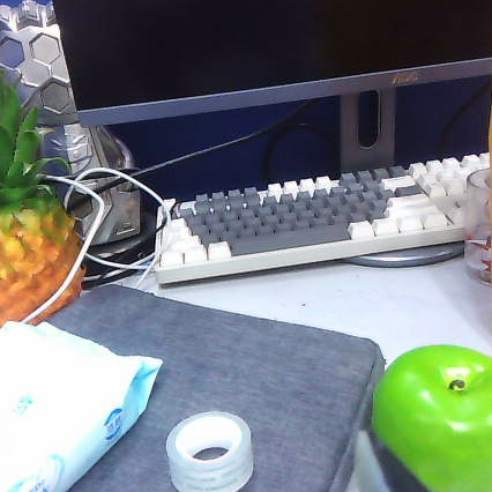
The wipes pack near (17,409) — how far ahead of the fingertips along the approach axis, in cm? 14.2 centimetres.
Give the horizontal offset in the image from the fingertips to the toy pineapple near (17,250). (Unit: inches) Left: 6.3 inches.
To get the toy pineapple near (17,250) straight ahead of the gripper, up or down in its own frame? Down.
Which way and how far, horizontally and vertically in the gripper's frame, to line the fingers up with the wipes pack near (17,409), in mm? Left: 106 millimetres; down: 152 millimetres.
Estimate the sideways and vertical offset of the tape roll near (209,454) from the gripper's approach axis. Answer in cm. Right: 0.1 centimetres; down: 17.2 centimetres.
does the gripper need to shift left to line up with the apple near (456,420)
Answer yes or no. No.
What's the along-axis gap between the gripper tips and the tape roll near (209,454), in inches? 5.1 inches.
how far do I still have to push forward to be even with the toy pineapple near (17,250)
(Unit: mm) 301 millimetres.
